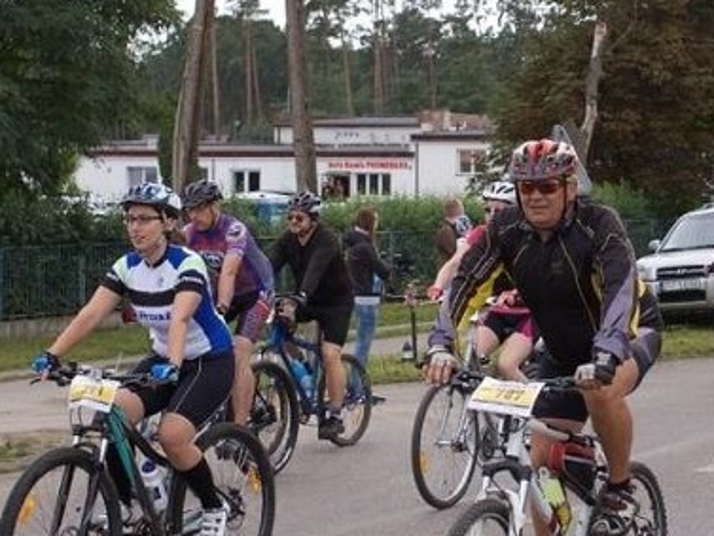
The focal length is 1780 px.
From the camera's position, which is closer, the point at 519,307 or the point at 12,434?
the point at 519,307

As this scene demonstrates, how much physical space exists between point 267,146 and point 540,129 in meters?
34.3

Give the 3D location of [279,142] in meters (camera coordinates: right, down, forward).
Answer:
(-3.21, -5.21, 74.82)

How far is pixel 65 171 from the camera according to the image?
26544 millimetres

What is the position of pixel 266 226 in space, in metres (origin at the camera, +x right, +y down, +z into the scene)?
(-1.47, -0.68, 29.40)

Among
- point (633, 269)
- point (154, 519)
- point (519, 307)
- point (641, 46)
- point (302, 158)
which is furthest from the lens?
point (641, 46)

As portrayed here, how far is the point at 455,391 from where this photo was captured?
391 inches

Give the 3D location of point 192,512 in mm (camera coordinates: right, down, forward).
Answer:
(-678, 1012, 7486)

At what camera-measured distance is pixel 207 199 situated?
11274mm

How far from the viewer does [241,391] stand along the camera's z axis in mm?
10952

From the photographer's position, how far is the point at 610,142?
36401mm

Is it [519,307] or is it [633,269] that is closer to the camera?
[633,269]

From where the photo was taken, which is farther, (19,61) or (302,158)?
(19,61)

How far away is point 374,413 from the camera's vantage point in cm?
1528

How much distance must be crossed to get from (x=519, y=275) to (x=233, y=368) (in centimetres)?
177

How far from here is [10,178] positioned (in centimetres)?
2565

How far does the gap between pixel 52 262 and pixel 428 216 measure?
10.8m

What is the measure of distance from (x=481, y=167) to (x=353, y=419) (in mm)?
24827

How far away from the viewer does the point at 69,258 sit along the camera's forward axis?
79.7ft

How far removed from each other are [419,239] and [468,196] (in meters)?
6.62

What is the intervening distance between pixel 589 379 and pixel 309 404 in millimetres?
6918

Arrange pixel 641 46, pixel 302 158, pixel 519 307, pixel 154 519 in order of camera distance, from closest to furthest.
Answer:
pixel 154 519 < pixel 519 307 < pixel 302 158 < pixel 641 46

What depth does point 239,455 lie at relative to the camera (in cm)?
785
